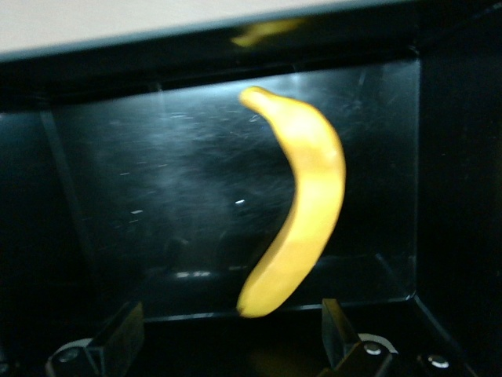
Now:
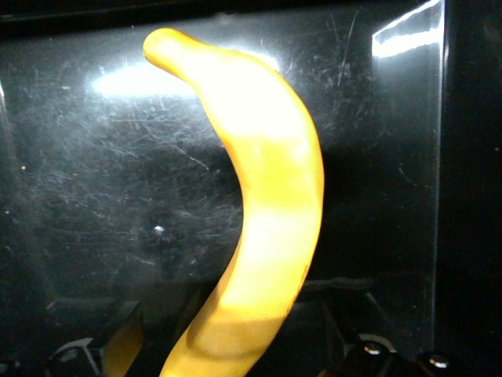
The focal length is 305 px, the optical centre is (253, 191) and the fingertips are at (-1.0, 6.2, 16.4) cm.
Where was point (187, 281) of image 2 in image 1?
[257, 235]
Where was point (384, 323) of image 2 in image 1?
[382, 272]
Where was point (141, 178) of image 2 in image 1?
[231, 171]
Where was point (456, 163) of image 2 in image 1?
[425, 162]
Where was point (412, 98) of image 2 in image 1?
[399, 121]
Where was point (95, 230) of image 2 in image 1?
[201, 203]
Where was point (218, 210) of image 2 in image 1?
[278, 191]
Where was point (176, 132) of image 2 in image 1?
[253, 143]
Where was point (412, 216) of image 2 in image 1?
[401, 195]
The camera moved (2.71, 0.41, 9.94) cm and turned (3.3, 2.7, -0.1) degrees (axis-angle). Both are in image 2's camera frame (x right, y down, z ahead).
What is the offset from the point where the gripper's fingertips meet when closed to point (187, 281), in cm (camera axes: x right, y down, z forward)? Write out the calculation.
Match in image 1: (257, 235)
Lens distortion: small
Corrected for the turn = (257, 235) rotated by (-3.3, -2.7, 0.1) degrees = (242, 253)
Disparity in x = 242 - 187 = 55 px
Pixels from centre = 242 - 253 = -11 px
Depth = (focal length * move right - pixels from centre * move ahead) / disparity = (305 * 2.71 - (-11) * 9.94) / 55 = (826.55 - (-109.34)) / 55 = 935.89 / 55 = 17.0 cm
Right of the camera = (x - centre x) * depth / focal length = (187 - 253) * 17.0 / 305 = -3.7 cm
Down from the camera = (y - centre y) * depth / focal length = (281 - 191) * 17.0 / 305 = 5.0 cm
From the fingertips = (right, down, depth) - fingertips = (-3.7, 5.0, 17.0) - (-1.0, 6.2, 16.4) = (-2.7, -1.2, 0.6) cm
Would the fingertips close on that exact spot? maybe
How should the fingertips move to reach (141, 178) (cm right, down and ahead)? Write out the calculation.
Match in image 1: (231, 171)
Lens distortion: small
Corrected for the turn = (231, 171) rotated by (-3.3, -2.7, 0.1) degrees = (217, 188)
Disparity in x = 217 - 141 = 76 px
Pixels from centre = 217 - 253 = -36 px
Depth = (focal length * move right - pixels from centre * move ahead) / disparity = (305 * 2.71 - (-36) * 9.94) / 76 = (826.55 - (-357.84)) / 76 = 1184.39 / 76 = 15.6 cm
Right of the camera = (x - centre x) * depth / focal length = (141 - 253) * 15.6 / 305 = -5.7 cm
Down from the camera = (y - centre y) * depth / focal length = (178 - 191) * 15.6 / 305 = -0.7 cm
From the fingertips = (right, down, depth) - fingertips = (-5.7, -0.7, 15.6) - (-1.0, 6.2, 16.4) = (-4.7, -6.9, -0.8) cm
Would the fingertips close on that exact spot? no
